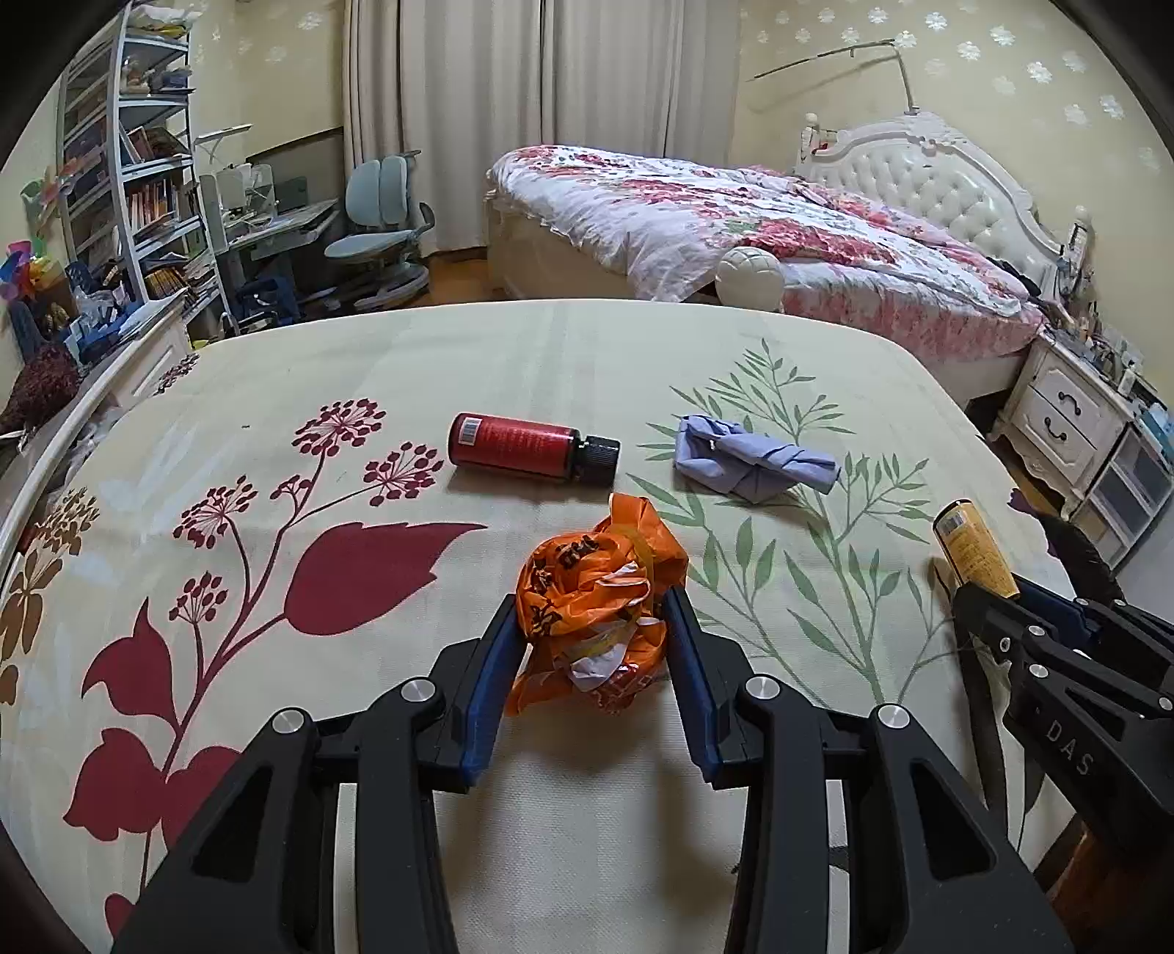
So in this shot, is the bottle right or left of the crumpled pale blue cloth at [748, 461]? Right
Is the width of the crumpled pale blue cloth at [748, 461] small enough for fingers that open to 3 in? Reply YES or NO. YES
